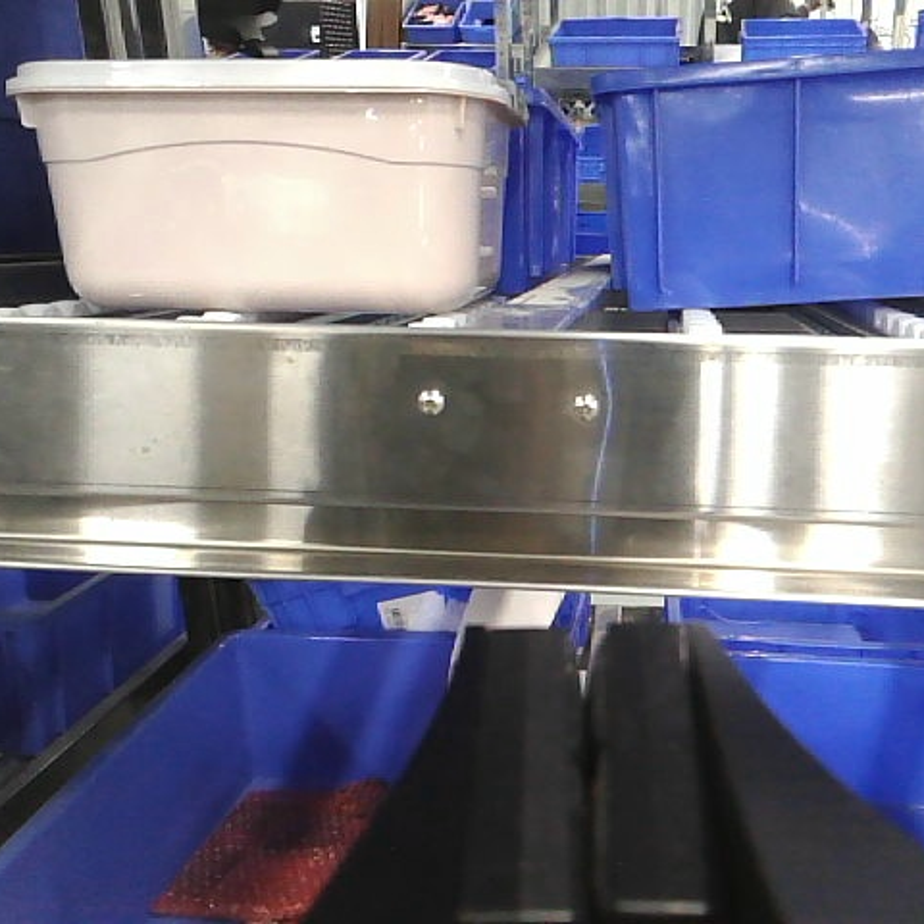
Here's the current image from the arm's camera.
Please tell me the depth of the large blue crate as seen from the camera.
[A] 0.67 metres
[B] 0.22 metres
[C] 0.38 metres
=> A
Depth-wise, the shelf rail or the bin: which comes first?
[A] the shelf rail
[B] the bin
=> A
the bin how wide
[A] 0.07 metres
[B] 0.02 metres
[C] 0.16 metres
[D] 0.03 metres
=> C
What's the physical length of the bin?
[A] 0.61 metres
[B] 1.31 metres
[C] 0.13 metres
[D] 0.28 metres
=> D
